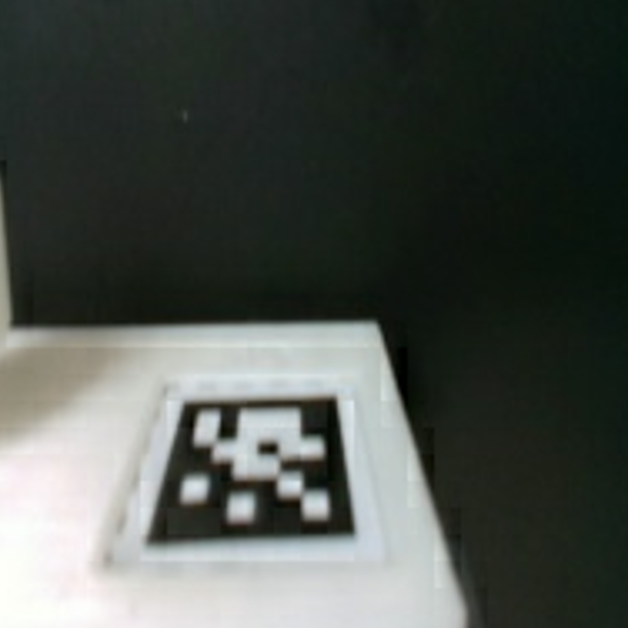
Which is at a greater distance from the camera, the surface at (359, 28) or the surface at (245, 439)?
surface at (359, 28)
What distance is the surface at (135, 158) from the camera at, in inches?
3
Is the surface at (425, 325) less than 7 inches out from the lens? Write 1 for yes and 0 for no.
1
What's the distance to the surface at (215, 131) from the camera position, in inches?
3
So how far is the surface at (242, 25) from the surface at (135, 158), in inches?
1
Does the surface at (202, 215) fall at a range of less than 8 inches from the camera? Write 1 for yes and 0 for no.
1
